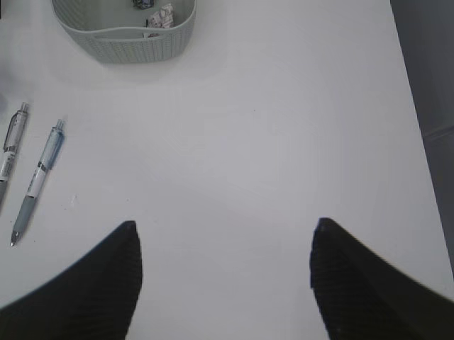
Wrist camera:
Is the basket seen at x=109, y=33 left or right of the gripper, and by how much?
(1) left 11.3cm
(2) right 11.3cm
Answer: (1)
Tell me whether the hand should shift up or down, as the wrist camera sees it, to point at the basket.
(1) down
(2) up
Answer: (2)
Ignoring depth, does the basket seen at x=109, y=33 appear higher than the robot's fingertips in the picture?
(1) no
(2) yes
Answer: (2)
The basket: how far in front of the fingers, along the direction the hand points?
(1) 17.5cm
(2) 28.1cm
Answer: (2)
